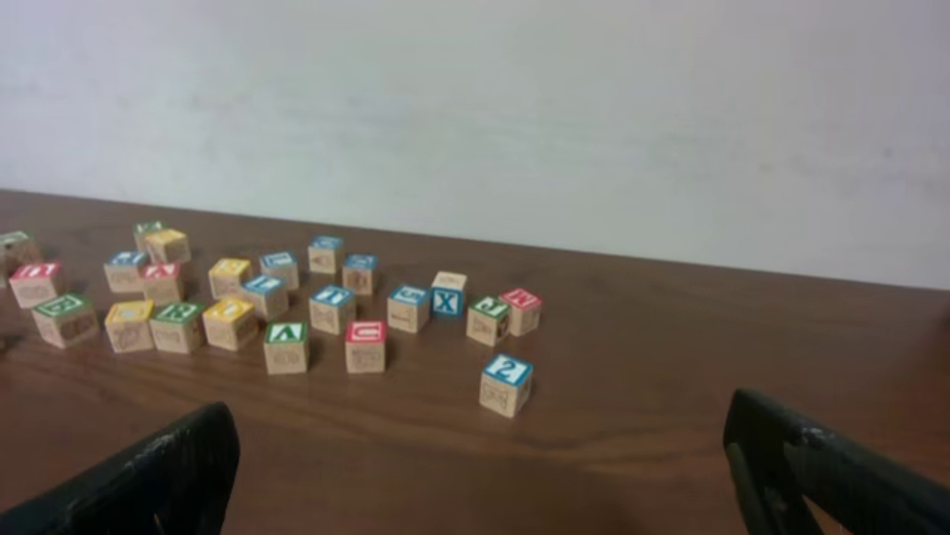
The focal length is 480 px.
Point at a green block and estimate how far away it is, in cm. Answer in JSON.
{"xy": [285, 333], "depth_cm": 37.9}
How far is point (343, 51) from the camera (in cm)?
55.4
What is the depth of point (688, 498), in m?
0.305
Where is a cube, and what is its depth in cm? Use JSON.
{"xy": [506, 376], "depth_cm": 35.1}
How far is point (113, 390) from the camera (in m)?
0.351
